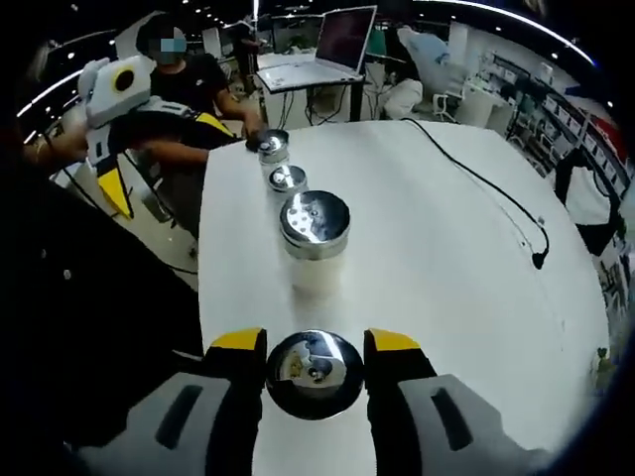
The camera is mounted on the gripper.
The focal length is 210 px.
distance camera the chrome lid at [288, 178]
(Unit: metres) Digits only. 0.242
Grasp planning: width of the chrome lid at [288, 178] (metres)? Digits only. 0.046
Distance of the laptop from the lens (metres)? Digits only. 0.484
